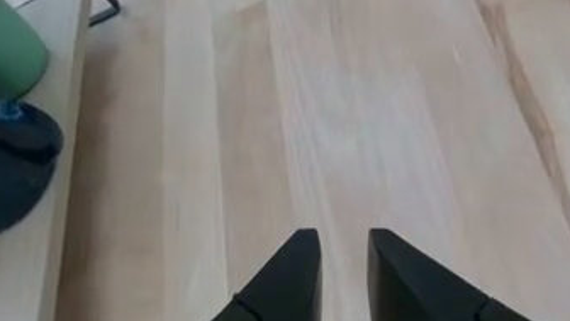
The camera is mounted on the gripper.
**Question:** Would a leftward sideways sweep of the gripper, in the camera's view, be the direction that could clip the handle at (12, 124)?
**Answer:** yes

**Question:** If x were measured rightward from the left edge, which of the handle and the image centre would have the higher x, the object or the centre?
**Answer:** the centre

